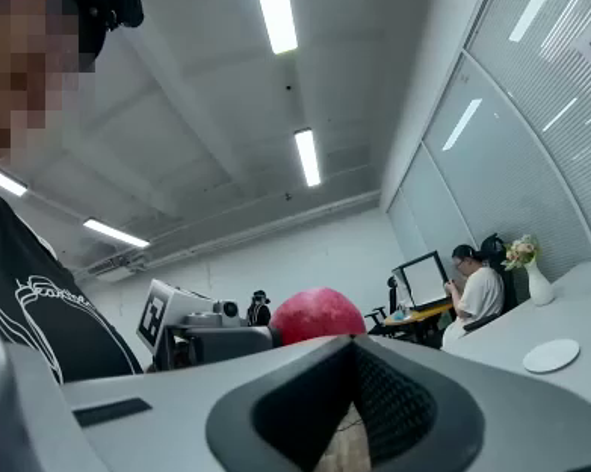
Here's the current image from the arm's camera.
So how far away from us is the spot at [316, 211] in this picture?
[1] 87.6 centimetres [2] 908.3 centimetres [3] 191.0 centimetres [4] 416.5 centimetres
4
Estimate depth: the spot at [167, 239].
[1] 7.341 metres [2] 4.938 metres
2
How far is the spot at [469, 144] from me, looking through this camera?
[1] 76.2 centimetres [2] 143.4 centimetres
2
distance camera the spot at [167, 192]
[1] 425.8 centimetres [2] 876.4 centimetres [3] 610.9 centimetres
1
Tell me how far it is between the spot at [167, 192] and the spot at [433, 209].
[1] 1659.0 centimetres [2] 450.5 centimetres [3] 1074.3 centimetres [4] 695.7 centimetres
2
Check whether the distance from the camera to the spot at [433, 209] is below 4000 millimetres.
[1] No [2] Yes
2
